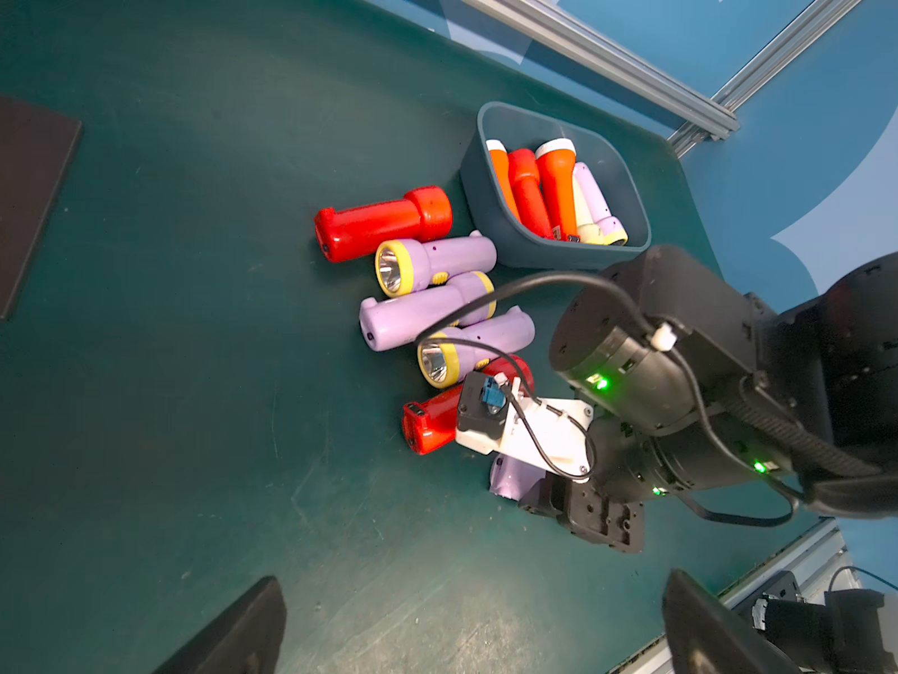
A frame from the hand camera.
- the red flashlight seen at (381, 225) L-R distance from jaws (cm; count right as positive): -8.0
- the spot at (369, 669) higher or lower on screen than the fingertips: lower
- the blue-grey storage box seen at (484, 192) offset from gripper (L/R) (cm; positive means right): +1.0
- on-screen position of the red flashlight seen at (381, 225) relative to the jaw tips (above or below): above
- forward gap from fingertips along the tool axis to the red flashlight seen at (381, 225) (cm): 27.2
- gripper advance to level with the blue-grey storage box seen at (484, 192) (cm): 35.5
